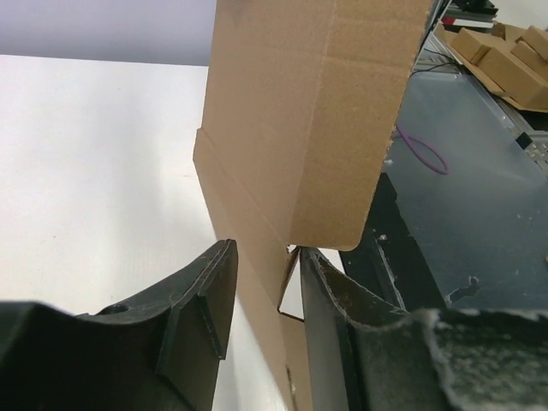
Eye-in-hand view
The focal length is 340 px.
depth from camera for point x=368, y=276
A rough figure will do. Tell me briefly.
Approximately 0.48 m.
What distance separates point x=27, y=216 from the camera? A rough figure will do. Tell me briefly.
It's about 0.43 m away.
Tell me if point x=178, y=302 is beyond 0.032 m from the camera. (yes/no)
Yes.
